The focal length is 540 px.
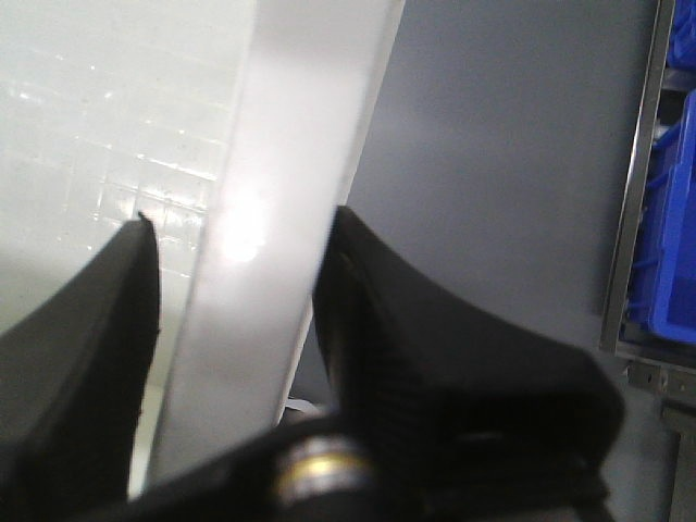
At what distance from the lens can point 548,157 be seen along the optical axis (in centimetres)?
109.7

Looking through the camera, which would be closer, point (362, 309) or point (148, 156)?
point (362, 309)

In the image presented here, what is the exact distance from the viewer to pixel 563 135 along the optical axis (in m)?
1.109

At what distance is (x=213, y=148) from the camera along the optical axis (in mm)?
277

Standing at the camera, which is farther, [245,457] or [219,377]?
[219,377]

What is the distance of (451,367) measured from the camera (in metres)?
0.063

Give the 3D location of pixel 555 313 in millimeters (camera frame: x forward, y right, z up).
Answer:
(1042, 403, -138)

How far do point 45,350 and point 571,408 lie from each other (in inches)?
2.64

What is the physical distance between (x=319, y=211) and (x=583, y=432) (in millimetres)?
55

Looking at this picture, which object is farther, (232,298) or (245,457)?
(232,298)

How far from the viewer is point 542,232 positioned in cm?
106.0

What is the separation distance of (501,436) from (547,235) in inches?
42.00

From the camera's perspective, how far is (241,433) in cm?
9.7

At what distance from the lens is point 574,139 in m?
1.107

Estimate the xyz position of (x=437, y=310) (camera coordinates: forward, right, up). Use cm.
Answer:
(8.1, 1.4, -1.0)

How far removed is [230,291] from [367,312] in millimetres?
25

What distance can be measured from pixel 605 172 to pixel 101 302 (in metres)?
1.163

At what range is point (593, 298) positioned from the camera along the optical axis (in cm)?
104.0

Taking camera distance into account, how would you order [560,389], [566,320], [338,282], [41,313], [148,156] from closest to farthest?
1. [560,389]
2. [41,313]
3. [338,282]
4. [148,156]
5. [566,320]

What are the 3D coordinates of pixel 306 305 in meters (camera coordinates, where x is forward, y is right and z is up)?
(0.098, -0.007, -0.011)

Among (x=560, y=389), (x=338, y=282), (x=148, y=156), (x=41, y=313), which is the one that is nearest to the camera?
(x=560, y=389)

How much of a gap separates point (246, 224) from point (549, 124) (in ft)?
3.735

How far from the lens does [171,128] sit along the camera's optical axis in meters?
0.277
